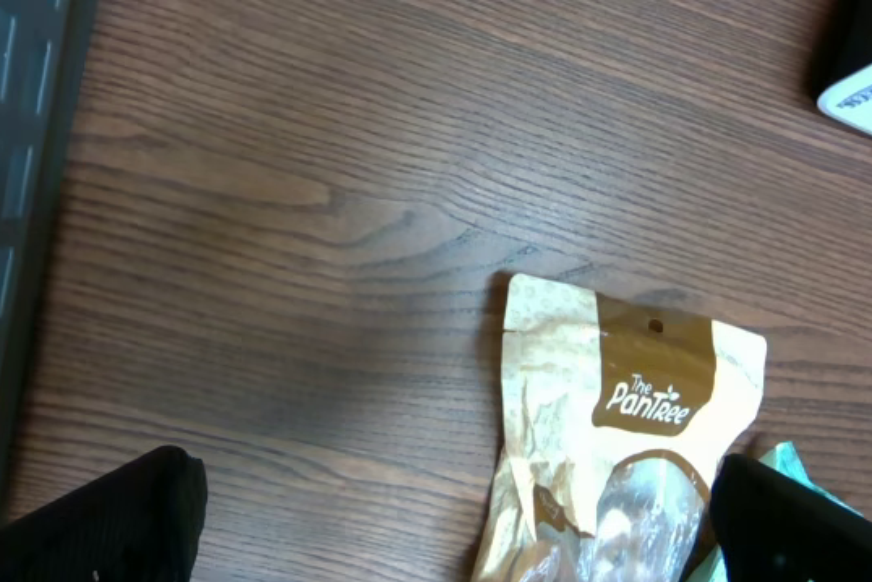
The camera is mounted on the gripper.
Question: Is the grey basket @ <7, 42> still farther away than 8 inches along the line the tool tip is pointing? (yes/no)
Answer: No

Question: In the picture from the camera on the wrist, what's the up/down difference between the grey basket @ <7, 42> and the gripper's direction line, in inches? Tell me briefly.
Answer: Should be 2.8 inches up.

Question: What forward distance along the tool axis separates the fingertips from the tan Pantree pouch @ <634, 380>, in inches? Tell me briefly.
Answer: I'd say 4.9 inches.

